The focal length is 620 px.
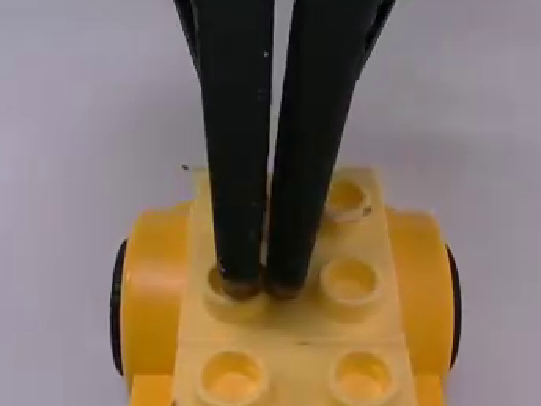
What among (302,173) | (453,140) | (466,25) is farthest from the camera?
(466,25)

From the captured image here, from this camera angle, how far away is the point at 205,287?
9.1cm

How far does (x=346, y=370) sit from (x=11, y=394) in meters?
0.073

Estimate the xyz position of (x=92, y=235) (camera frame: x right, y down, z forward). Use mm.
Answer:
(-43, 8, 151)

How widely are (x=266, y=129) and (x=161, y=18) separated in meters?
0.169

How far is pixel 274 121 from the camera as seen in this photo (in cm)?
18.2

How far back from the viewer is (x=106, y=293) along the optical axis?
0.453ft

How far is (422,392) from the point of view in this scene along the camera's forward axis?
95 mm

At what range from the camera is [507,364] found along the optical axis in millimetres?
124

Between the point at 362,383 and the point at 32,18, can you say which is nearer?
the point at 362,383

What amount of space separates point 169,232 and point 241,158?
37 millimetres

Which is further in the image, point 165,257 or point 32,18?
point 32,18

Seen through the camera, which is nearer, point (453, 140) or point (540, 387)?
point (540, 387)

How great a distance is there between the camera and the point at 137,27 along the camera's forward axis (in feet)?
0.733

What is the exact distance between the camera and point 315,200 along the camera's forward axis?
0.256 feet

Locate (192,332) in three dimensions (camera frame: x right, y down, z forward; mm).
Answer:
(-11, 19, 87)

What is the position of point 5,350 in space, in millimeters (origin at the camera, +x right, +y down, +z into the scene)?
(-55, 31, 127)

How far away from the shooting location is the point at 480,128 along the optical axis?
18.2 centimetres

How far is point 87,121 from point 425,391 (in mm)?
129

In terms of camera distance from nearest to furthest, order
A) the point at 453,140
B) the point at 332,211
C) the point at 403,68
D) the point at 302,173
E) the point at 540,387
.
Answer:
the point at 302,173
the point at 332,211
the point at 540,387
the point at 453,140
the point at 403,68

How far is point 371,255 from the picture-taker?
95 millimetres

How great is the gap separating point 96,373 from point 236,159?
0.230 feet

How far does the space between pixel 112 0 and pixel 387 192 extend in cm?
13.7
